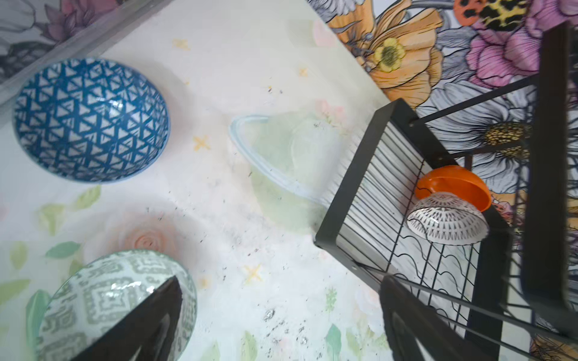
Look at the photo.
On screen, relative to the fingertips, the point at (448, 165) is higher.
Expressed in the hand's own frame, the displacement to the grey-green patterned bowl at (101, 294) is 183 millimeters left, 108 millimeters down and 75 millimeters forward.
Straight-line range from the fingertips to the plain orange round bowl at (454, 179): 421 millimeters.
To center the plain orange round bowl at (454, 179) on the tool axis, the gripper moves 320 millimeters right and 86 millimeters down.
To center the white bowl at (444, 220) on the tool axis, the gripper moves 328 millimeters right and 169 millimeters down.
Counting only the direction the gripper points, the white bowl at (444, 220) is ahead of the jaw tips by 257 millimeters.
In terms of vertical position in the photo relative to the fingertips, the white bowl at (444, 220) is further up.
